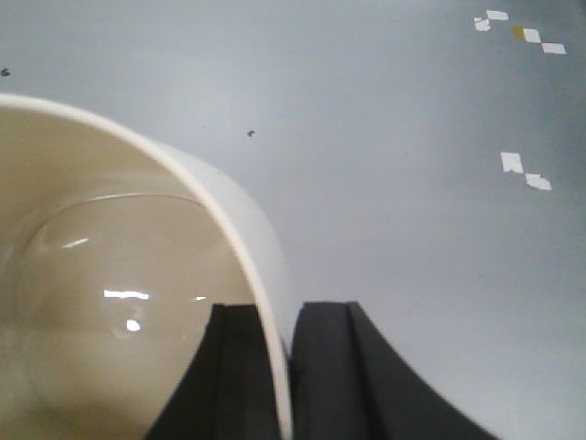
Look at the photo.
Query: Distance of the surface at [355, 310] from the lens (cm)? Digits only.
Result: 10.9
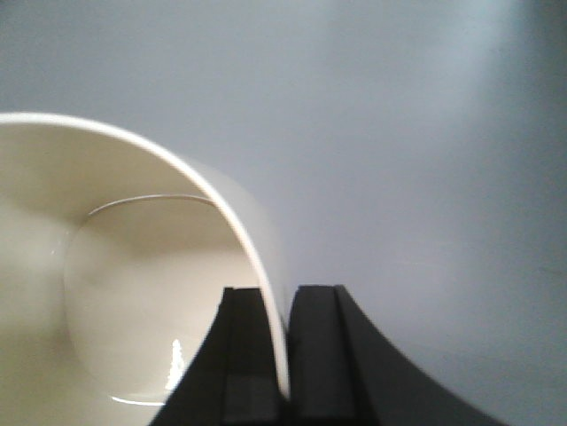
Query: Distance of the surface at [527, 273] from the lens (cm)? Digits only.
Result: 113.5
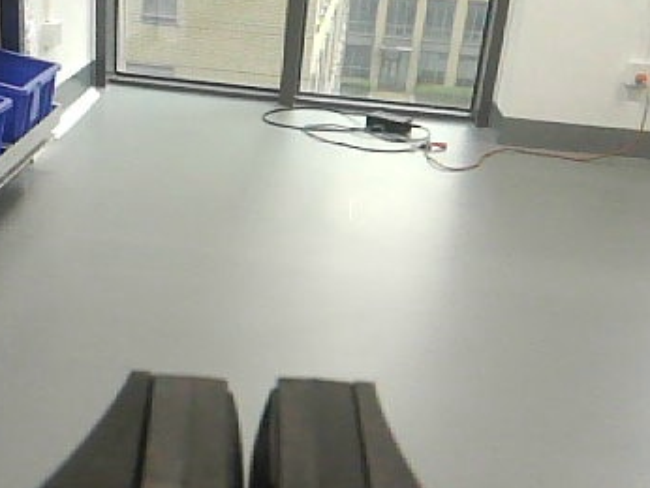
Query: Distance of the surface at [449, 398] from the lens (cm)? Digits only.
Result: 186.8
